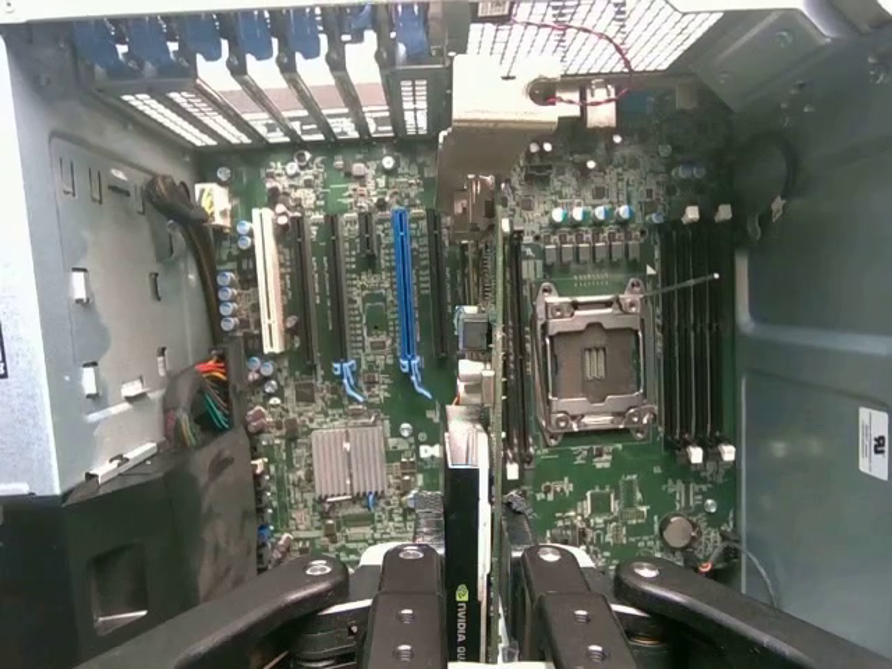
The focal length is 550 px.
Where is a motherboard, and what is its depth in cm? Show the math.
Position in the image: (360, 300)
Endpoints: (244, 346), (730, 325)
Size in the image = sqrt((730 - 244)^2 + (346 - 325)^2) = 486 px
True size ≈ 30.4 cm
Depth = focal length * true size / size in the image = 550 * 30.4 / 486 = 34.4 cm
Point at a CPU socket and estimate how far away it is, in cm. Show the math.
Position in the image: (593, 358)
Endpoints: (590, 296), (596, 430)
Size in the image = sqrt((596 - 590)^2 + (430 - 296)^2) = 134 px
True size ≈ 8.4 cm
Depth = focal length * true size / size in the image = 550 * 8.4 / 134 = 34.5 cm
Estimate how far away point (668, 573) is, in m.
0.099
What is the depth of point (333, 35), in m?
0.221
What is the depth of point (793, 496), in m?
0.300
